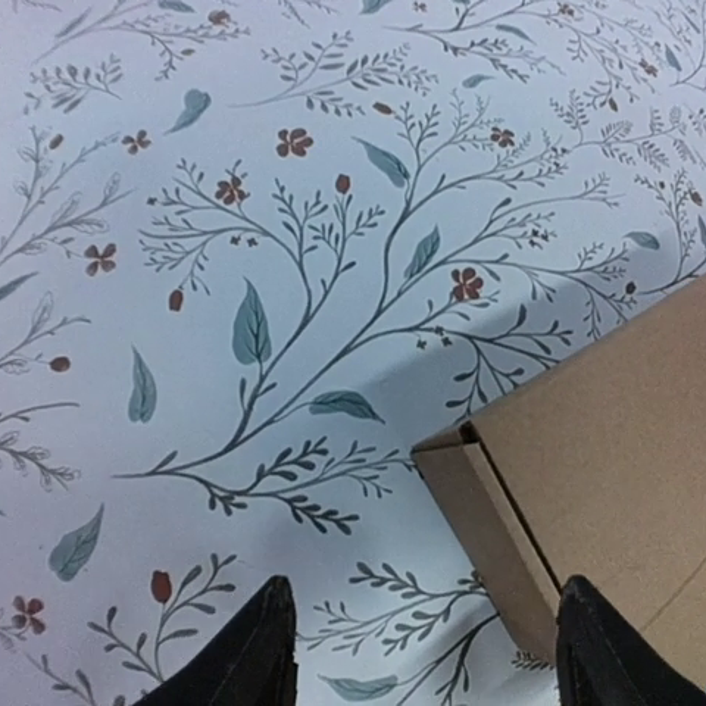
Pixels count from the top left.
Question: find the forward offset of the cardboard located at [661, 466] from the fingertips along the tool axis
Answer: Approx. 60 millimetres.

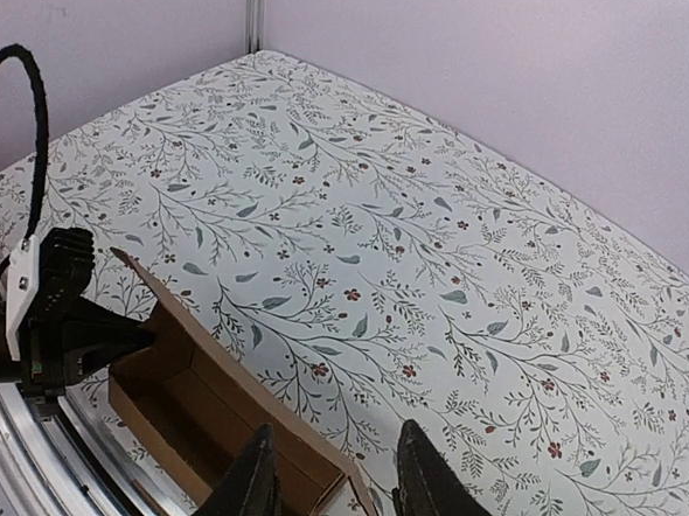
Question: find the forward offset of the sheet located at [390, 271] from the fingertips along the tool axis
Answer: Approx. 336 millimetres.

